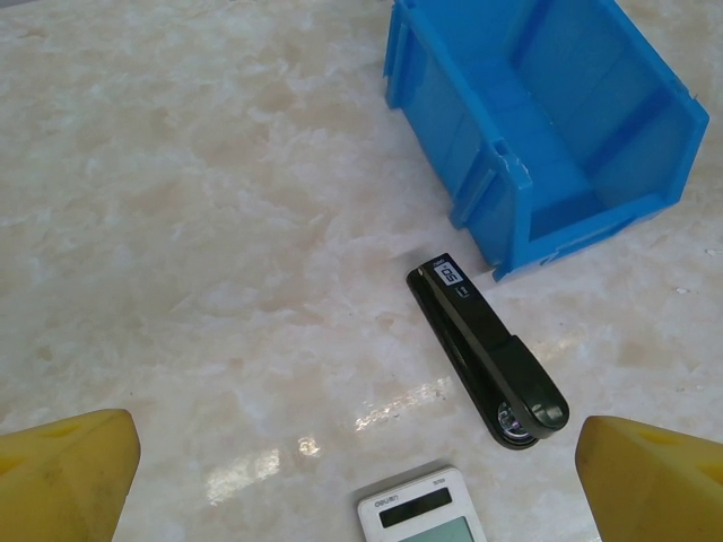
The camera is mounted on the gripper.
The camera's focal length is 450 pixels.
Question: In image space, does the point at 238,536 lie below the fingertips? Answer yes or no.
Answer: Yes.

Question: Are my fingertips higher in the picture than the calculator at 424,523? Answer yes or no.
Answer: Yes.

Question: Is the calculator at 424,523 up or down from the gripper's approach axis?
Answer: Move the gripper down.

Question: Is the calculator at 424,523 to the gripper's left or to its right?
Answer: From what I can see, right.

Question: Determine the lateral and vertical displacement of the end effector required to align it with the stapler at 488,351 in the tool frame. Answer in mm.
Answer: You'd move 89 millimetres right and 107 millimetres down.

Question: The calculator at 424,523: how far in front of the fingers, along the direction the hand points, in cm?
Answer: The calculator at 424,523 is 12.8 centimetres ahead.

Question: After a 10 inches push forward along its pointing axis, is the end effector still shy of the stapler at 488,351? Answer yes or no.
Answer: No

